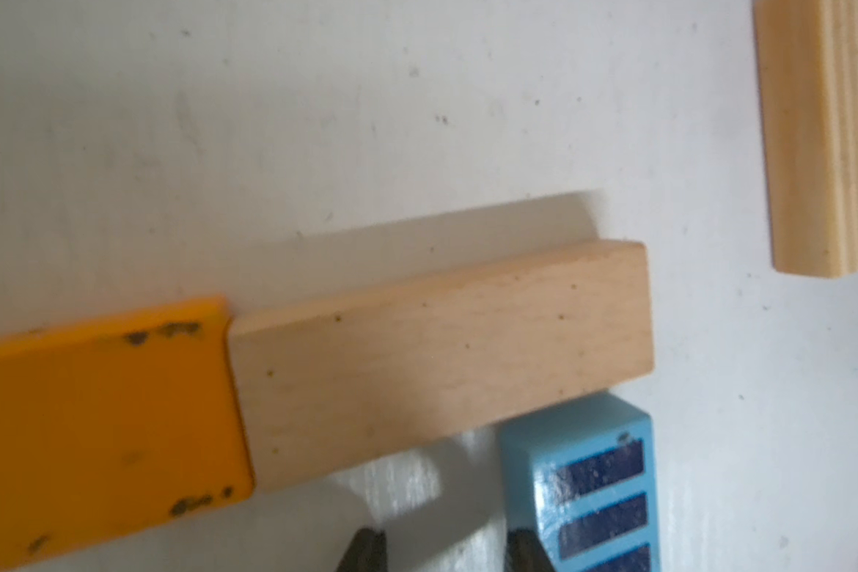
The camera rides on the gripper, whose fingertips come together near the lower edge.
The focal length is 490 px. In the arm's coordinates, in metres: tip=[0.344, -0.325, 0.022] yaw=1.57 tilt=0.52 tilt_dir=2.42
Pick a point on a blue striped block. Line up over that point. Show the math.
Blue striped block: pixel (592, 539)
Going straight down, the gripper lands at: (441, 540)
Offset right in the picture ≈ 0.025 m
Offset up in the picture ≈ 0.004 m
Picture right, in the arm's axes = (cos(yaw), sin(yaw)) = (cos(1.57), sin(1.57)) = (0.001, 1.000)
Picture up, in the arm's axes = (-sin(yaw), cos(yaw)) = (-1.000, 0.001)
Move = offset right · picture right + offset up · picture up = 0.025 · (0.001, 1.000) + 0.004 · (-1.000, 0.001) = (-0.004, 0.025) m
Goal = tip + move = (0.344, -0.325) + (-0.004, 0.025) = (0.340, -0.300) m
Distance to move = √((-0.004)² + 0.025²) = 0.025 m
Lined up before the move (within 0.02 m)? 0.025 ≥ 0.02, so no
